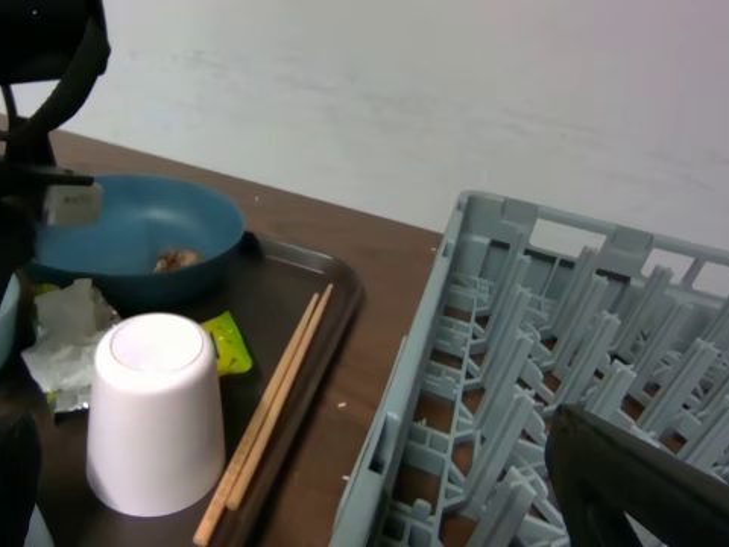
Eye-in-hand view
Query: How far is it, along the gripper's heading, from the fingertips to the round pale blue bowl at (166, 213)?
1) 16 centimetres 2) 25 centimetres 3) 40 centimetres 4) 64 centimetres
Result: 3)
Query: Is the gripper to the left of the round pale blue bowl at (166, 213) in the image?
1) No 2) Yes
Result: 1)
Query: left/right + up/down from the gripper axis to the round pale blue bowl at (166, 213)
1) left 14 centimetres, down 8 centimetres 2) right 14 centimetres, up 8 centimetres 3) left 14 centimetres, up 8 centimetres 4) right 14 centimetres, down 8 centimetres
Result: 1)
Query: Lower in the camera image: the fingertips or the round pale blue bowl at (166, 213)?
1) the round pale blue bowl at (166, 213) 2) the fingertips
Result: 2)
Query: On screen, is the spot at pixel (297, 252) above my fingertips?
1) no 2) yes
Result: 2)
